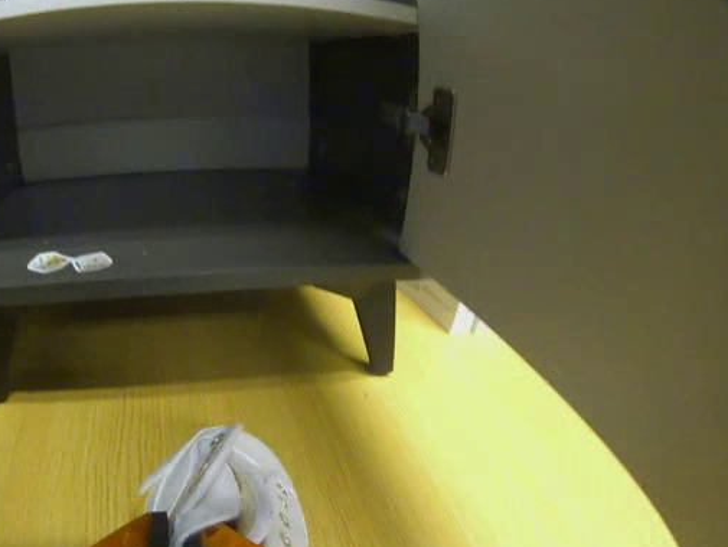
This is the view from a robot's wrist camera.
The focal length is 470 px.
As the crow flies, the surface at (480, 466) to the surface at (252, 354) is 184 mm.
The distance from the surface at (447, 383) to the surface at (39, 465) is 283 mm.
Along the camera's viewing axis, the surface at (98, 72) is 349 mm out.
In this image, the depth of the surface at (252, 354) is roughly 328 mm.
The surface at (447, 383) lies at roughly 346 mm from the camera.
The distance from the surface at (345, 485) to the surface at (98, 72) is 428 mm.
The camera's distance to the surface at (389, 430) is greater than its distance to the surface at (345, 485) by 49 mm.
